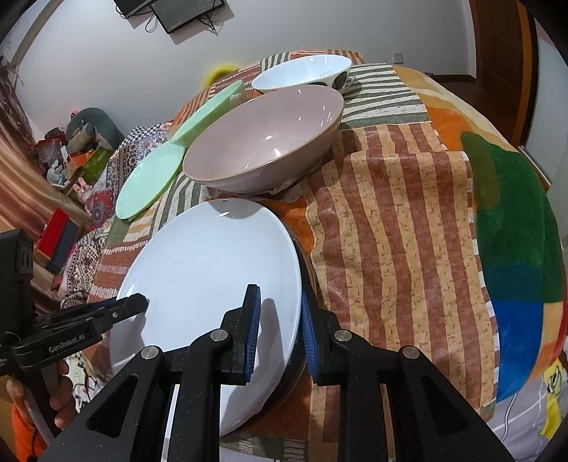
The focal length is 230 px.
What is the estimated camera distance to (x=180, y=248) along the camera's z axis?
0.184m

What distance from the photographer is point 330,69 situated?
271mm

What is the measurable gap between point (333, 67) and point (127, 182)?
1.423 feet

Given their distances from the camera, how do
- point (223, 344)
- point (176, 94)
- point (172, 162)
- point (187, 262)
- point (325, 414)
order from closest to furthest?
point (223, 344), point (325, 414), point (187, 262), point (172, 162), point (176, 94)

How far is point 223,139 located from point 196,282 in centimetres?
15.4

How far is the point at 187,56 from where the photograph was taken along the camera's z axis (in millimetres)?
1023

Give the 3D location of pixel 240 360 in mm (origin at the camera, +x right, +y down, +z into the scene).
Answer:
(-14, 42, 64)

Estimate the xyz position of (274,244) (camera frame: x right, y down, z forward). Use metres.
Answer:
(-0.006, 0.008, 0.132)

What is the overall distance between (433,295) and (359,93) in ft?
0.816

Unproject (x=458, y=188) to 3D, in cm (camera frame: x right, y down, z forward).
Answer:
(12.0, -3.0, 11.9)

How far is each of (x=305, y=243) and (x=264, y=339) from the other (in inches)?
2.76

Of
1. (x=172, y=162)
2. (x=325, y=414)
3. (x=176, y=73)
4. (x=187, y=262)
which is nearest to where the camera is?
(x=325, y=414)

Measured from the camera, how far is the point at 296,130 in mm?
204

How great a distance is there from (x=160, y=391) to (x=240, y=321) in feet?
0.136

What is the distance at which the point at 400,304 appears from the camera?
0.125 meters

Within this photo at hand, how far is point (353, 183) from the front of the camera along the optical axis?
0.154m

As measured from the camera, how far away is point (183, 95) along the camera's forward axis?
4.041ft

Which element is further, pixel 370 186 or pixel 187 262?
pixel 187 262

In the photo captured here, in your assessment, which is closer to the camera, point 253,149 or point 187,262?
point 187,262

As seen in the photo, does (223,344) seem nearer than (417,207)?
Yes

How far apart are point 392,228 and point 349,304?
5.9 centimetres

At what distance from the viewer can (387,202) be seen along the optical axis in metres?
0.148

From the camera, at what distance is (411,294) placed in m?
0.126
